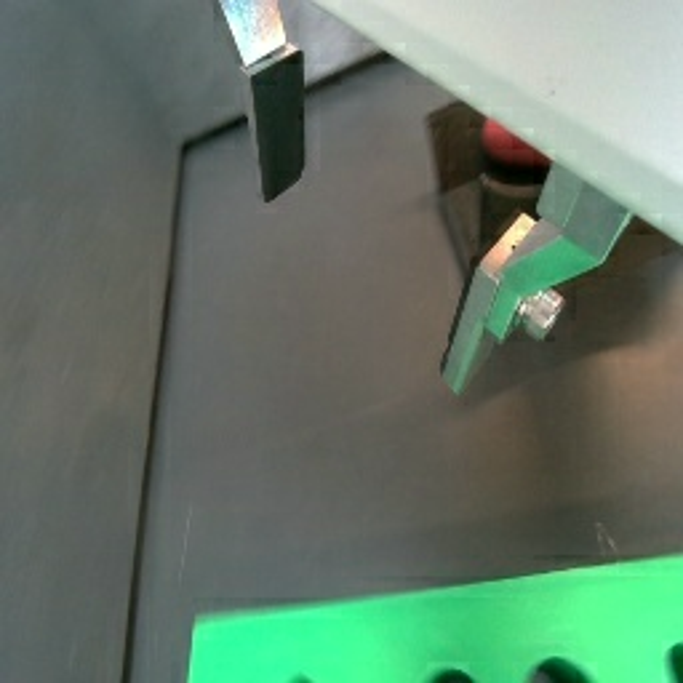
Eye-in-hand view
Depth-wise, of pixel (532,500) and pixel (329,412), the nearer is pixel (532,500).
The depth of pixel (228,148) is 0.381 meters.
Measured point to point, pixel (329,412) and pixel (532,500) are 0.109 meters apart.
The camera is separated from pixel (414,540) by 0.200 meters.
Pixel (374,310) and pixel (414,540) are 0.107 meters apart.
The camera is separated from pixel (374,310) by 0.262 meters.
